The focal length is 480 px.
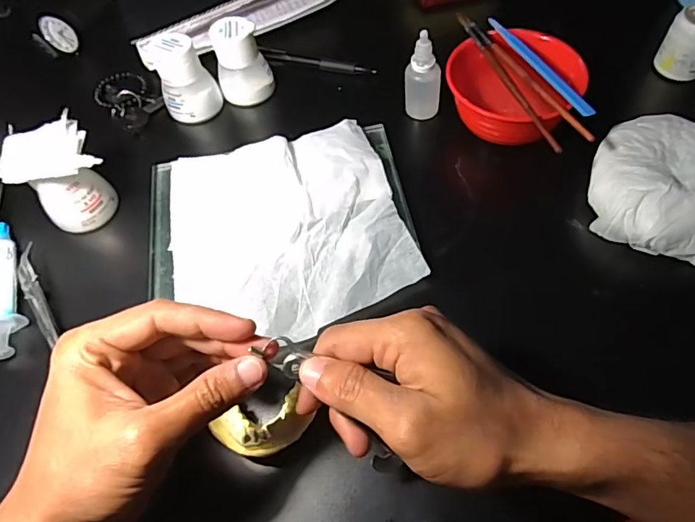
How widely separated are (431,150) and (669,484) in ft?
1.068

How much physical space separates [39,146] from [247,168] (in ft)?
0.470

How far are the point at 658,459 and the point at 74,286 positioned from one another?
421 millimetres

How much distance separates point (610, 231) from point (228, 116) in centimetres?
36.2

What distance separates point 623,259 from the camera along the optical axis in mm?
345

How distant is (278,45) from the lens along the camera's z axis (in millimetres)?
535

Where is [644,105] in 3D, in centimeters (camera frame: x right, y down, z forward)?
(29.4, -15.3, 45.4)

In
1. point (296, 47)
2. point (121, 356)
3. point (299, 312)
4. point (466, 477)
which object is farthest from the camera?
point (296, 47)

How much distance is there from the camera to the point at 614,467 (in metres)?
0.197

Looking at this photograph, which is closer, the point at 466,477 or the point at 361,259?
the point at 466,477

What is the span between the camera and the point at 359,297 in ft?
1.104

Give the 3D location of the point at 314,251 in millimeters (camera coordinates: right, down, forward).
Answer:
(-23, -6, 356)

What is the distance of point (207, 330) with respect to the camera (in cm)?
23.6

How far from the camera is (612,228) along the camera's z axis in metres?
0.337

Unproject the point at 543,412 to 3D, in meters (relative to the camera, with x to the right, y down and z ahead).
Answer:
(0.091, 0.070, 0.212)

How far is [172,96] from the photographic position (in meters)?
0.448

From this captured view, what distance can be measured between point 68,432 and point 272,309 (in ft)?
0.467

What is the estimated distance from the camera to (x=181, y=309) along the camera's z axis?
23.8 centimetres

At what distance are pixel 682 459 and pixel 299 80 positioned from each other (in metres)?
0.447

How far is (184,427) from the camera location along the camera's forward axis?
221 millimetres

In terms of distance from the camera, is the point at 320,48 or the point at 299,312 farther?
the point at 320,48

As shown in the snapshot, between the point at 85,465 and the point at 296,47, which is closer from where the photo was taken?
the point at 85,465

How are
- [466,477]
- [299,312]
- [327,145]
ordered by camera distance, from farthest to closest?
1. [327,145]
2. [299,312]
3. [466,477]
